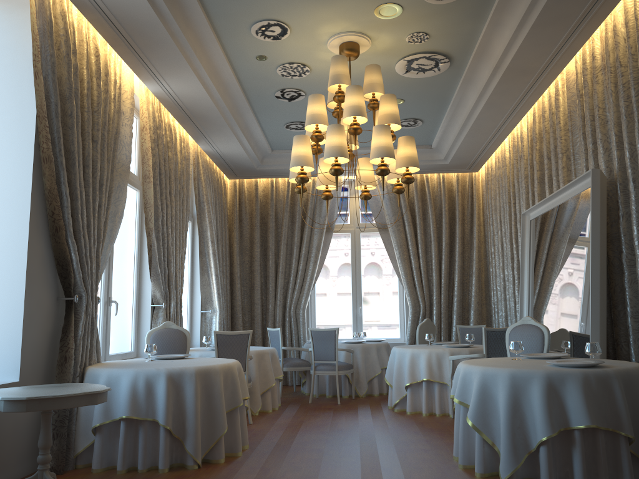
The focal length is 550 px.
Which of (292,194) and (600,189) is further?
(292,194)

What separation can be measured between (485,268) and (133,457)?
7913 millimetres

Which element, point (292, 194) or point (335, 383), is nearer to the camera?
point (335, 383)

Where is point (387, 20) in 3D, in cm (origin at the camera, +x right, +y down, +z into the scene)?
(71, -230, 581)

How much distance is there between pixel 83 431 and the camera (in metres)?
4.72

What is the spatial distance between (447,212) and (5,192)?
8.00 m

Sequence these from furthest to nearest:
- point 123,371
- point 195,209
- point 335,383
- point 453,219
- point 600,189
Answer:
point 453,219 → point 195,209 → point 335,383 → point 600,189 → point 123,371

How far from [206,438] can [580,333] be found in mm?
3753

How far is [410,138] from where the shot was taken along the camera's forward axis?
5807 mm

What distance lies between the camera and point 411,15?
5719mm

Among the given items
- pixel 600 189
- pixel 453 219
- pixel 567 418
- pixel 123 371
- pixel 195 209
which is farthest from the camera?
pixel 453 219

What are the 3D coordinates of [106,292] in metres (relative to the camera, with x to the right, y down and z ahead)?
(-2.45, 0.61, 6.37)

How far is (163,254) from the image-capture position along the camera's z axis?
737 cm

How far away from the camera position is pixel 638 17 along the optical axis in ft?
16.3

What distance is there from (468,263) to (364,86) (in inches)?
225

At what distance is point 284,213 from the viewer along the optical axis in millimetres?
10974

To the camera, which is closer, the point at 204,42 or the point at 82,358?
the point at 82,358

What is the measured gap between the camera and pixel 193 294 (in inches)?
383

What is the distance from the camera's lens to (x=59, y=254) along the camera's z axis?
4913 millimetres

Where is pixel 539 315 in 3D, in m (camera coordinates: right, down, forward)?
(2.70, 0.94, 6.80)

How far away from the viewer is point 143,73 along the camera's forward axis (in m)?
6.37

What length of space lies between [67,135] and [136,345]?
3.26 metres

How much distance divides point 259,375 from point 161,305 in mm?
1606
